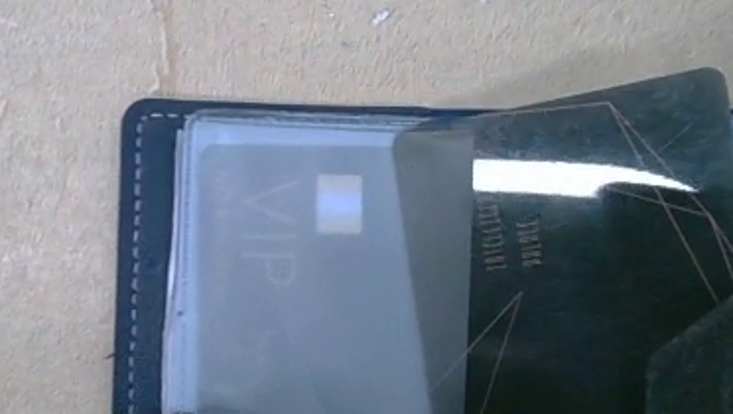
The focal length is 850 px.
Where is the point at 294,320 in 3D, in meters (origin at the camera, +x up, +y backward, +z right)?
(-0.022, -0.161, -0.014)

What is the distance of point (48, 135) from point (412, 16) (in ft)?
0.241

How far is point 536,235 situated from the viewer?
0.504 feet

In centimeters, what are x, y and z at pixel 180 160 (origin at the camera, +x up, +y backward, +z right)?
(0.9, -16.1, -3.6)

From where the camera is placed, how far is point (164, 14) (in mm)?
164

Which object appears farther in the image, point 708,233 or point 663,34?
point 663,34

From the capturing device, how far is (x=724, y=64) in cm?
17.5

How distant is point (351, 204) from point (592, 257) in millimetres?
43

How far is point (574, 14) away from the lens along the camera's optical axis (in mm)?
173

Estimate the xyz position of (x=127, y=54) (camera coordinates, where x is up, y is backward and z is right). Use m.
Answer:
(0.030, -0.162, -0.047)

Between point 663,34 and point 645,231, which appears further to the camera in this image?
point 663,34

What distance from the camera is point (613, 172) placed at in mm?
154

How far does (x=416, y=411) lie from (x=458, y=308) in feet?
0.070

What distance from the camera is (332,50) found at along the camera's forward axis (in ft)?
0.548

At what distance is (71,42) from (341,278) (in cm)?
7.0

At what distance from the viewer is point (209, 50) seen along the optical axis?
16.4 cm

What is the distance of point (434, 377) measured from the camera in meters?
0.162

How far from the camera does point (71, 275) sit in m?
0.158
